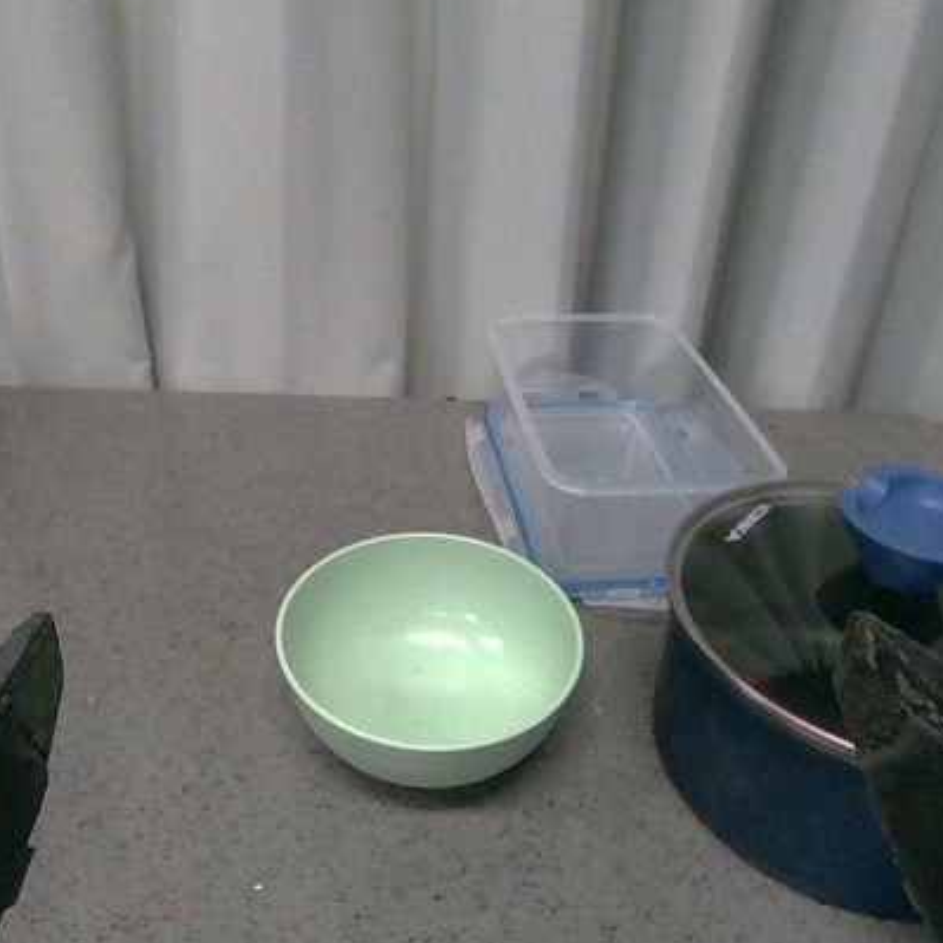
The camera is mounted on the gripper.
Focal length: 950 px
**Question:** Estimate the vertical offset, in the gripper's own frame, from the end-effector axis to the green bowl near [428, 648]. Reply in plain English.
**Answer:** For the arm to point straight at the green bowl near [428, 648], its up/down shift in the end effector's frame is 25.5 centimeters down.

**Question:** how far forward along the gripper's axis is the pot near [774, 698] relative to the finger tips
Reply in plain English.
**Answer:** The remaining forward travel before the fingers are even with the pot near [774, 698] is 16.1 centimeters.

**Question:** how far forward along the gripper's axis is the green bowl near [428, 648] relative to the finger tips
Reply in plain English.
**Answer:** The remaining forward travel before the fingers are even with the green bowl near [428, 648] is 26.9 centimeters.

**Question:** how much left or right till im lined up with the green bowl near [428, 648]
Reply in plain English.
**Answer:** The left-right offset of the green bowl near [428, 648] with respect to the end effector is 2.8 centimeters to the right.

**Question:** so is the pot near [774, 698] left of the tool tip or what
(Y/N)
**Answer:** N

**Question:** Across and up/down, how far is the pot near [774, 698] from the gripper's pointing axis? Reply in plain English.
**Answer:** The alignment correction needed for the pot near [774, 698] in the gripper's frame is 13.9 centimeters to the right and 17.7 centimeters down.

